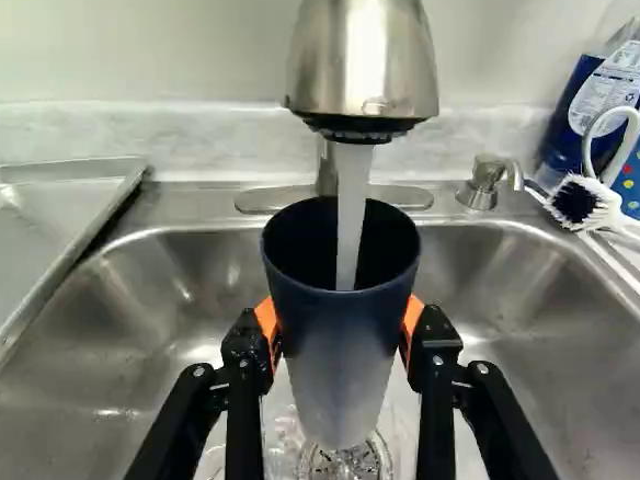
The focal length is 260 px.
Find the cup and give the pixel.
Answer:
(333, 353)

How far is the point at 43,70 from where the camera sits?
345 millimetres

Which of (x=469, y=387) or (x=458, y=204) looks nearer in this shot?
(x=469, y=387)

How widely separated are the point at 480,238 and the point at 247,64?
0.373 m

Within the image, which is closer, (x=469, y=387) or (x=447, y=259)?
(x=469, y=387)

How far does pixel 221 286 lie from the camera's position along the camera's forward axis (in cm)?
36.3

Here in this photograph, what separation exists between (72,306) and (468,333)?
49.9 centimetres

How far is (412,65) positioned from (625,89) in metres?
0.407

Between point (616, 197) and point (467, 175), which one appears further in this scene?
point (467, 175)

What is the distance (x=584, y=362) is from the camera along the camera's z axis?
0.260m

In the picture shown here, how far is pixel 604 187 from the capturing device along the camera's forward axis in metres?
0.275

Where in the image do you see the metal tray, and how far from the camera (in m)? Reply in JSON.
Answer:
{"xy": [43, 232], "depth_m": 0.382}

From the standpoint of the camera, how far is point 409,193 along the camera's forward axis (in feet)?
1.168

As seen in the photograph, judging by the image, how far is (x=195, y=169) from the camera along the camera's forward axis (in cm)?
40.0

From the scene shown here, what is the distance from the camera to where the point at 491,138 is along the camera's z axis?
0.380m

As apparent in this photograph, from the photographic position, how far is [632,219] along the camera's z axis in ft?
0.871

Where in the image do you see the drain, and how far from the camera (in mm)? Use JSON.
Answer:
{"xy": [346, 473], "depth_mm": 297}

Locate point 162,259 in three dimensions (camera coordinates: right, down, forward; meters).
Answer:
(-0.187, 0.023, 0.326)

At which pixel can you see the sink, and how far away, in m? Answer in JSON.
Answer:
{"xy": [558, 338], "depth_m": 0.292}

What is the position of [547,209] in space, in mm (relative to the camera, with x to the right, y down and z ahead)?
(305, -41, 330)

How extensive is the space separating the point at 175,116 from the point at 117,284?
8.75 inches

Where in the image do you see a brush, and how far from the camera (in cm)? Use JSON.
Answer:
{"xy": [582, 204], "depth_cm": 27.8}

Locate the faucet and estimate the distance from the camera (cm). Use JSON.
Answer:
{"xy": [363, 57], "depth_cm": 7.6}
